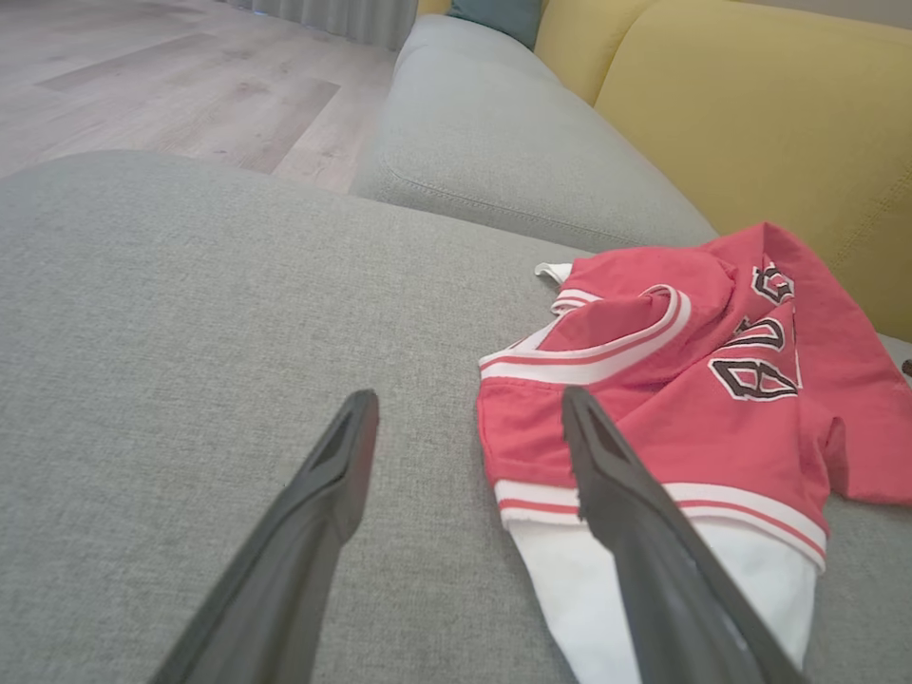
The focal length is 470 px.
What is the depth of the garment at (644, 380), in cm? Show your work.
Physical size ≈ 22.9 cm
Opposite edges: (554, 266), (812, 591)
Apparent size = √((812 − 554)² + (591 − 266)²) = 415 px
Depth = focal length × physical size / apparent size = 470 × 22.9 / 415 = 25.9 cm
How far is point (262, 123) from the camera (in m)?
1.47
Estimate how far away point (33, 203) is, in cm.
26.7
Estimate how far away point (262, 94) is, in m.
1.69
